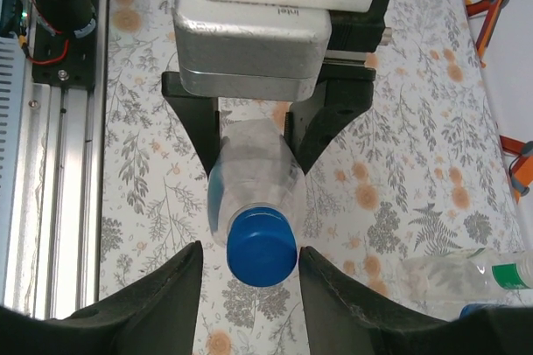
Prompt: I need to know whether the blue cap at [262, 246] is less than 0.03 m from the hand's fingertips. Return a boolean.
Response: true

